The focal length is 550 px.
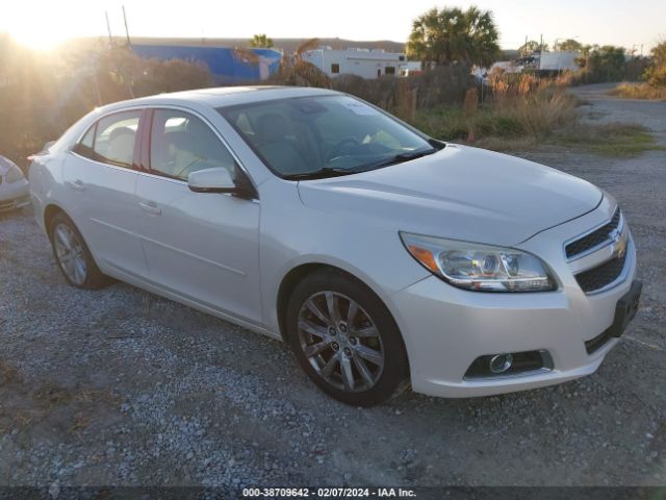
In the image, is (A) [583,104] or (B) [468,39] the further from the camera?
(B) [468,39]

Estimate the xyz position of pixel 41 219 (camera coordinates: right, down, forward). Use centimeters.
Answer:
(-264, -28, 499)

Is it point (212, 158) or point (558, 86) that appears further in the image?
point (558, 86)

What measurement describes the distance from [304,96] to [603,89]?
139ft

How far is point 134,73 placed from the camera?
797 inches

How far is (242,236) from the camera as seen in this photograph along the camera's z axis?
3105 millimetres

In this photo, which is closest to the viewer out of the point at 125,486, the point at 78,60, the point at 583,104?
the point at 125,486

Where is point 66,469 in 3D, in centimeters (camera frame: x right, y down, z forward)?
(-127, 105, 264)

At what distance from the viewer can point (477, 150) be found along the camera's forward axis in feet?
12.9

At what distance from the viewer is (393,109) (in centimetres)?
1545

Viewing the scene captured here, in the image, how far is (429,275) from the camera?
2.45m

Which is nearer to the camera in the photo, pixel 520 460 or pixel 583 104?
pixel 520 460

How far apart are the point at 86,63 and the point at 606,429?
1609 cm

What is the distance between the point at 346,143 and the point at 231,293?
1220 mm

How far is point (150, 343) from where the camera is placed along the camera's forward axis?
12.6 ft

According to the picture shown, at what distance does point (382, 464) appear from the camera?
2566 mm

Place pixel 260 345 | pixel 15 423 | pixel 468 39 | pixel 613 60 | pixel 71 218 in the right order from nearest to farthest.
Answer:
pixel 15 423, pixel 260 345, pixel 71 218, pixel 468 39, pixel 613 60

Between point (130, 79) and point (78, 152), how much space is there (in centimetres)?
1306

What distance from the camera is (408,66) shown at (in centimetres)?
4456

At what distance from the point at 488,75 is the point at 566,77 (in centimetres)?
289

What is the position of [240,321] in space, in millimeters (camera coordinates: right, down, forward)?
(-564, 436, 3381)

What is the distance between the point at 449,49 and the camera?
35188 mm

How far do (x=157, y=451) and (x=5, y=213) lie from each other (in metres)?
6.15
